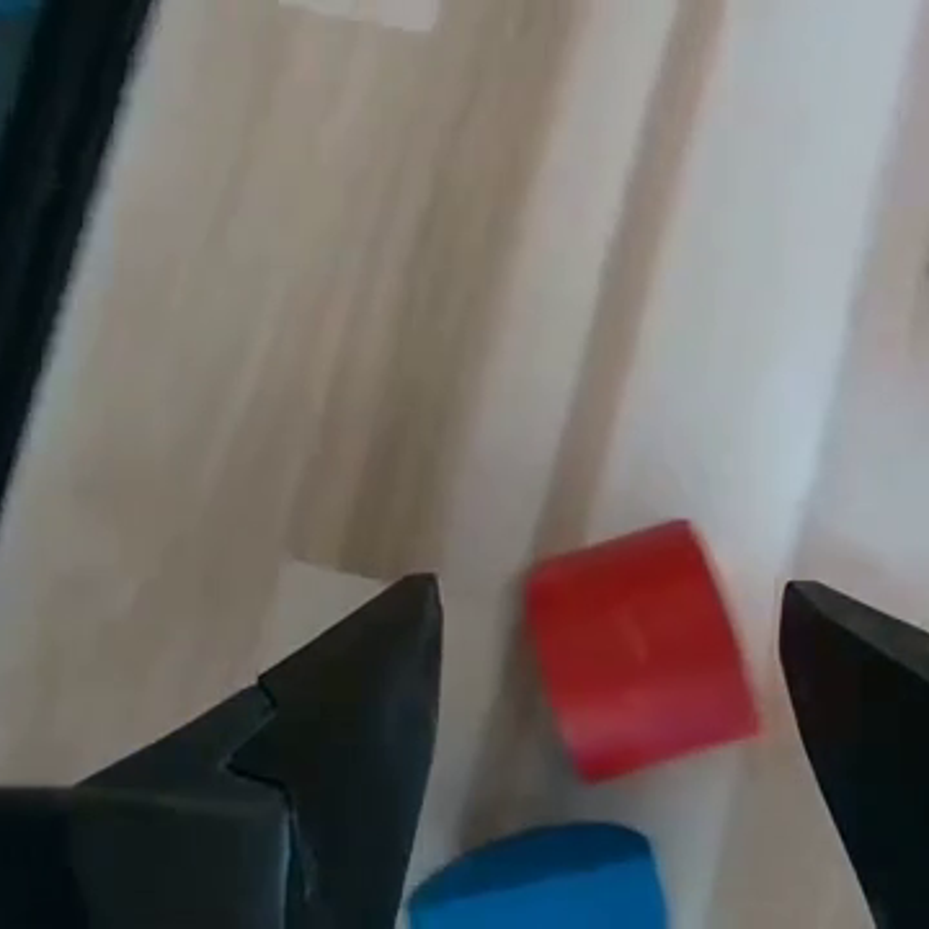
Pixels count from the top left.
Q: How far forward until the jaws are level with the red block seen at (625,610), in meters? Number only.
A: 0.016
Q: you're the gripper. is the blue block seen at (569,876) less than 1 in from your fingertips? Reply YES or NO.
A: NO
